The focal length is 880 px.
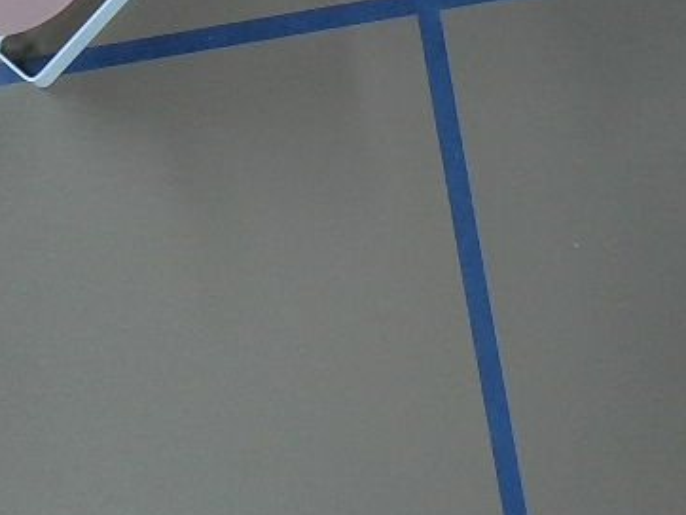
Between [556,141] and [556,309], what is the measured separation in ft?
0.24

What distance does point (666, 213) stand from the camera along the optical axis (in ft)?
1.24

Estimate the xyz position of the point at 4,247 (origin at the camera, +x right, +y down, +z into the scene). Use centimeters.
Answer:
(-14.6, -0.5, 37.9)

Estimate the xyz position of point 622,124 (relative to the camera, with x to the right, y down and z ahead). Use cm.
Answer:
(12.0, -5.7, 37.9)

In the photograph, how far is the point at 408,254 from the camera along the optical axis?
37.9cm

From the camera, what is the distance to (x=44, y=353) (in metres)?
0.38

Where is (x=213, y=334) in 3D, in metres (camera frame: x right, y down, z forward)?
(-0.056, 0.033, 0.379)

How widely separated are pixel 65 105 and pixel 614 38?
0.784ft

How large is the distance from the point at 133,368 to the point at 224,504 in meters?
0.07

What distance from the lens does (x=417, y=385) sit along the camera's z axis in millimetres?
379

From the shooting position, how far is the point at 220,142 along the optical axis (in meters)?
0.38

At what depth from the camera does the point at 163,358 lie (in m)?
0.38

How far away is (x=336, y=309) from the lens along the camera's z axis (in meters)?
0.38

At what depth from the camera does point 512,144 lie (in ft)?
1.25

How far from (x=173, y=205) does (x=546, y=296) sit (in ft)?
0.54

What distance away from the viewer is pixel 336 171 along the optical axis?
1.244 feet

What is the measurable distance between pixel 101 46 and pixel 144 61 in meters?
0.02

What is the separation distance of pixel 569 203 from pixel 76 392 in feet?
0.74
